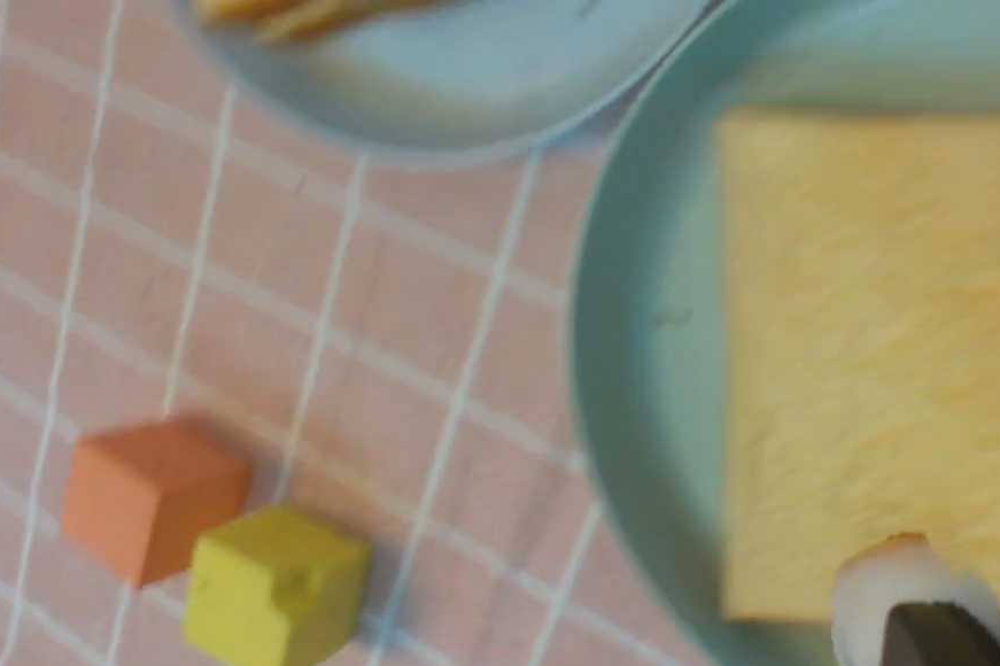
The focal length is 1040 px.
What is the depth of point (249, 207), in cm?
30.9
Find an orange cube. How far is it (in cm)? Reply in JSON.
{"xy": [161, 483], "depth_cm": 29.8}
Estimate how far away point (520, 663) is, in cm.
29.5
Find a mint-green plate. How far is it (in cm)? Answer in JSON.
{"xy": [916, 53], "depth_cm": 21.9}
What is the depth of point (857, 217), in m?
0.212
